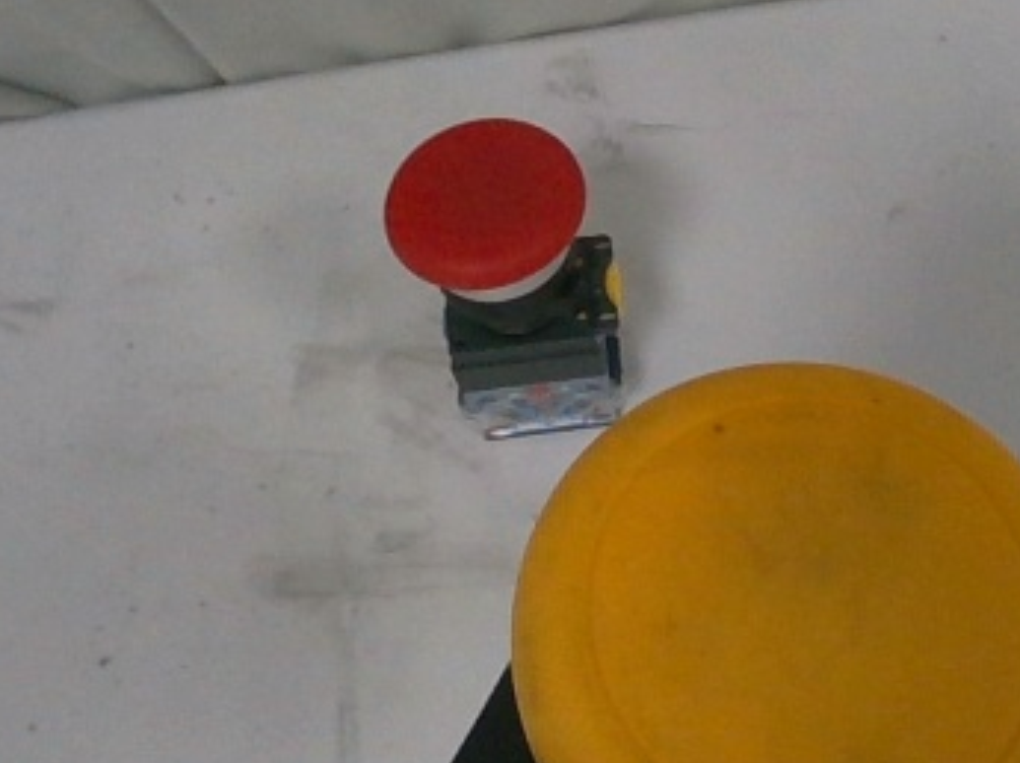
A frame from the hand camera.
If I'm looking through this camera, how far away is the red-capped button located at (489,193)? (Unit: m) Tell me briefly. The red-capped button located at (489,193) is at a depth of 0.22 meters.
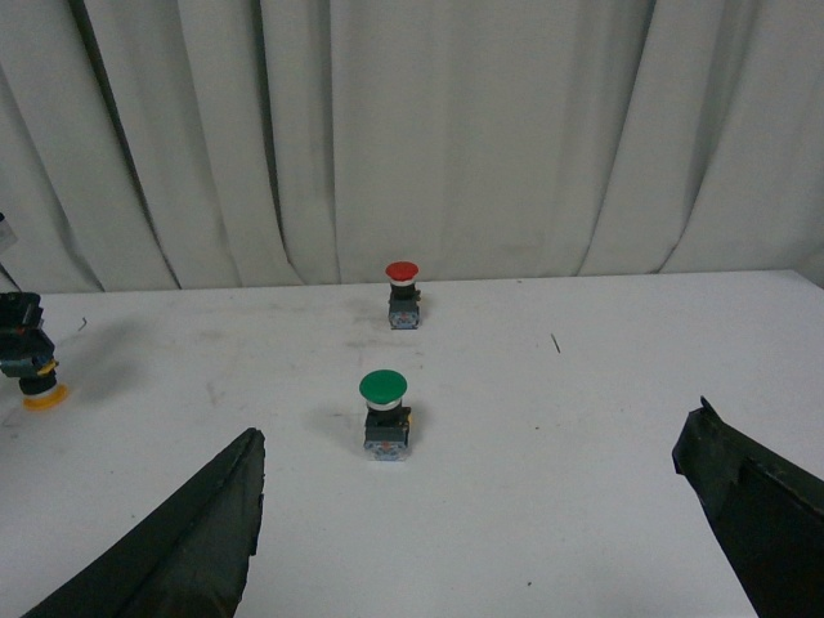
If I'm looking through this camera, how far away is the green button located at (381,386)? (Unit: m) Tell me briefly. The green button located at (381,386) is at a depth of 0.40 meters.
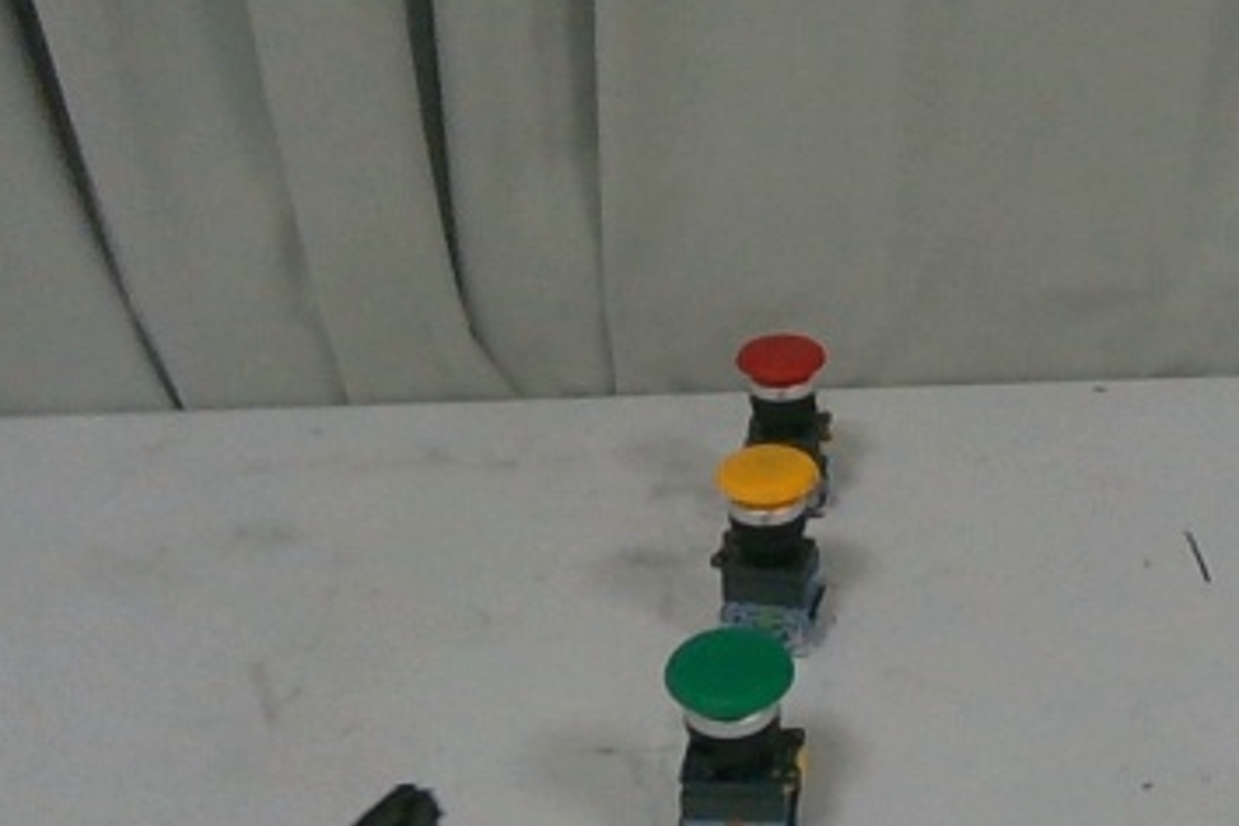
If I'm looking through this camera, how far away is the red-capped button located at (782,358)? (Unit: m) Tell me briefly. The red-capped button located at (782,358) is at a depth of 0.58 meters.
